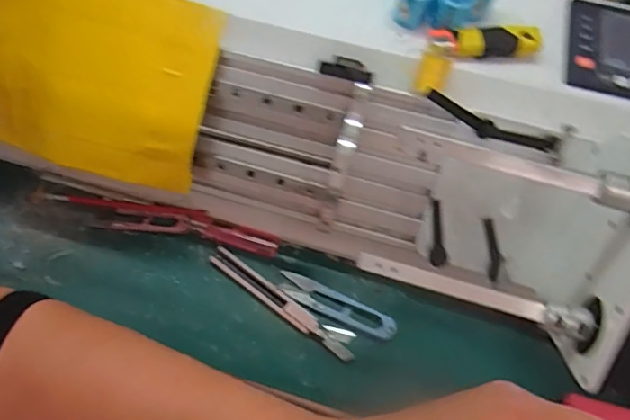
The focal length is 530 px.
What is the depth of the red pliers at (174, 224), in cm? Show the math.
Edge pixels: (50, 200), (277, 241)
Actual span parallel to the image plane ≈ 20.1 cm
Apparent span = sqrt((277 - 50)^2 + (241 - 200)^2) = 231 px
Distance from the camera = focal length * actual span / apparent span = 530 * 20.1 / 231 = 46.1 cm
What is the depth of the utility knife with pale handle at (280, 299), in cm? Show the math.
Edge pixels: (211, 255), (353, 355)
Actual span parallel to the image plane ≈ 14.3 cm
Apparent span = sqrt((353 - 211)^2 + (355 - 255)^2) = 174 px
Distance from the camera = focal length * actual span / apparent span = 530 * 14.3 / 174 = 43.6 cm
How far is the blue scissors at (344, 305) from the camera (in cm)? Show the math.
Edge pixels: (281, 275), (396, 331)
Actual span parallel to the image plane ≈ 10.6 cm
Apparent span = sqrt((396 - 281)^2 + (331 - 275)^2) = 128 px
Distance from the camera = focal length * actual span / apparent span = 530 * 10.6 / 128 = 43.9 cm
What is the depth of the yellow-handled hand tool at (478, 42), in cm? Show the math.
Edge pixels: (429, 44), (542, 41)
Actual span parallel to the image plane ≈ 8.3 cm
Apparent span = sqrt((542 - 429)^2 + (44 - 41)^2) = 113 px
Distance from the camera = focal length * actual span / apparent span = 530 * 8.3 / 113 = 38.9 cm
